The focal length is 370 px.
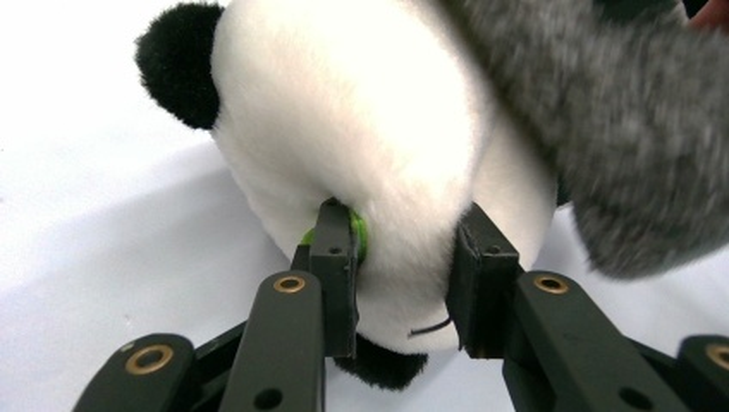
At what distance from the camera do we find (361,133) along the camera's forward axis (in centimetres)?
8.9

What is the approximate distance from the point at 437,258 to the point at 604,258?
0.073 meters

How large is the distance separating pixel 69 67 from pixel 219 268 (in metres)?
0.114

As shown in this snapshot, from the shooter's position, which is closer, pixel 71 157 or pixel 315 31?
pixel 315 31

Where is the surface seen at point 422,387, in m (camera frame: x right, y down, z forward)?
(0.025, 0.079, 0.162)

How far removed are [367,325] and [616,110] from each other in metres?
0.093

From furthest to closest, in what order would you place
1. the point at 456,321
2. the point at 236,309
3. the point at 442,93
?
the point at 236,309 > the point at 442,93 > the point at 456,321

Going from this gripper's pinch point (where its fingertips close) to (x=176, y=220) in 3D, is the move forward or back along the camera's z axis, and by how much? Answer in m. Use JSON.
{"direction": "forward", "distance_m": 0.037}

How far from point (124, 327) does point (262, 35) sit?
10.5 centimetres

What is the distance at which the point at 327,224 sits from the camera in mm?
86

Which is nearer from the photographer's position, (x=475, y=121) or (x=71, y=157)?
(x=475, y=121)

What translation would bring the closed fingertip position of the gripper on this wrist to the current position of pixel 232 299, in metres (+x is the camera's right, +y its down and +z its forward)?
(-0.061, 0.029, 0.032)

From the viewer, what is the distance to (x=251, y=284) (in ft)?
0.497

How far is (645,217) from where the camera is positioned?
11.3cm

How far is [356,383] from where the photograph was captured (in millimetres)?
150

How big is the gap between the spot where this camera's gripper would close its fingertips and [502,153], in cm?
4.3

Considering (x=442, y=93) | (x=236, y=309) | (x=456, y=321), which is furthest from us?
(x=236, y=309)

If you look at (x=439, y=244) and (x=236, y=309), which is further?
(x=236, y=309)

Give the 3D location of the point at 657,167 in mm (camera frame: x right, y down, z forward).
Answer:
(84, -11, 106)

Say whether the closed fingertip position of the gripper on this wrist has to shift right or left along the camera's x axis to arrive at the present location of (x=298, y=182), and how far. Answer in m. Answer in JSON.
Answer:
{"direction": "left", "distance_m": 0.027}

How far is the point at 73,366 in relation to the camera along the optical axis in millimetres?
115

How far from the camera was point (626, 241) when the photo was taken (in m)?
0.119

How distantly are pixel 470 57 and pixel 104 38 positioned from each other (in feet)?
0.574

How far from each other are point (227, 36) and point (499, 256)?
0.255 feet

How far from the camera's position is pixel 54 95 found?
154 mm

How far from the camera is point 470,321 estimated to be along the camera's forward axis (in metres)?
0.077

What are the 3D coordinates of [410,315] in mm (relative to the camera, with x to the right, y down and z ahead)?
(12, 28, 97)
